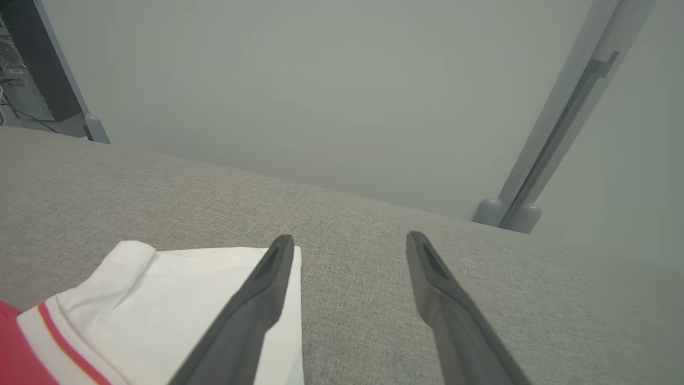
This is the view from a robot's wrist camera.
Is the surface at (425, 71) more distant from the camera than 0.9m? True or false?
False
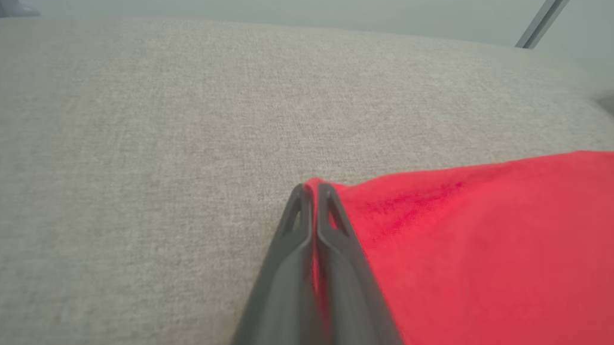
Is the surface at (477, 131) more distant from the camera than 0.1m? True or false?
True
